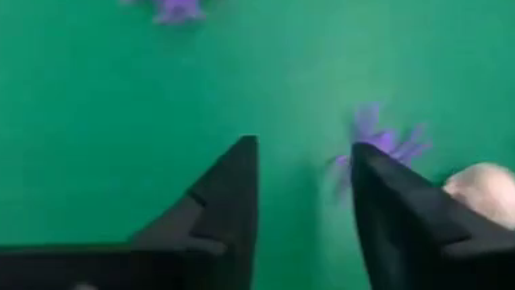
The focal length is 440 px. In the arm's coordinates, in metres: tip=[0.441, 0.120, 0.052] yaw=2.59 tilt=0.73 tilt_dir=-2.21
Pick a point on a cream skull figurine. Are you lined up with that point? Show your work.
Cream skull figurine: pixel (486, 186)
Going straight down, the gripper lands at: (290, 177)
Gap right in the image ≈ 0.054 m
Gap up in the image ≈ -0.004 m
Image right, in the arm's axes = (cos(yaw), sin(yaw)) = (cos(2.59), sin(2.59)) = (-0.852, 0.524)
Image up, in the arm's axes = (-sin(yaw), cos(yaw)) = (-0.524, -0.852)
Move = gap right × image right + gap up × image up = 0.054 × (-0.852, 0.524) + (-0.004) × (-0.524, -0.852) = (-0.044, 0.032) m
Goal = tip + move = (0.441, 0.120) + (-0.044, 0.032) = (0.397, 0.152) m
Length of the move = √((-0.044)² + 0.032²) = 0.054 m
Lined up (within 0.02 m)? 0.054 ≥ 0.02, so no
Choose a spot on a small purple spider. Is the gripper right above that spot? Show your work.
Small purple spider: pixel (370, 132)
Going straight down, the gripper lands at: (290, 177)
Gap right in the image ≈ 0.026 m
Gap up in the image ≈ 0.013 m
Image right, in the arm's axes = (cos(yaw), sin(yaw)) = (cos(2.59), sin(2.59)) = (-0.852, 0.524)
Image up, in the arm's axes = (-sin(yaw), cos(yaw)) = (-0.524, -0.852)
Move = gap right × image right + gap up × image up = 0.026 × (-0.852, 0.524) + 0.013 × (-0.524, -0.852) = (-0.029, 0.003) m
Goal = tip + move = (0.441, 0.120) + (-0.029, 0.003) = (0.412, 0.123) m
Length of the move = √((-0.029)² + 0.003²) = 0.029 m
Lined up (within 0.02 m)? 0.029 ≥ 0.02, so no
